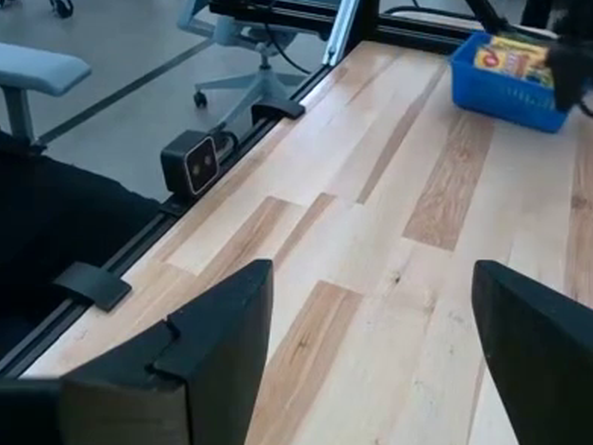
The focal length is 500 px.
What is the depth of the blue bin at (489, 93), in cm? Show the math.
Real size: about 13.9 cm
Edges: (453, 53), (544, 131)
Size in pixels = sqrt((544 - 453)^2 + (131 - 53)^2) = 120 px
Distance = focal length * real size / size in pixels = 500 * 13.9 / 120 = 57.9 cm
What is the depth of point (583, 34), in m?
0.44
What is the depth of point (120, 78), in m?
2.45
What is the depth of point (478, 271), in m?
0.10
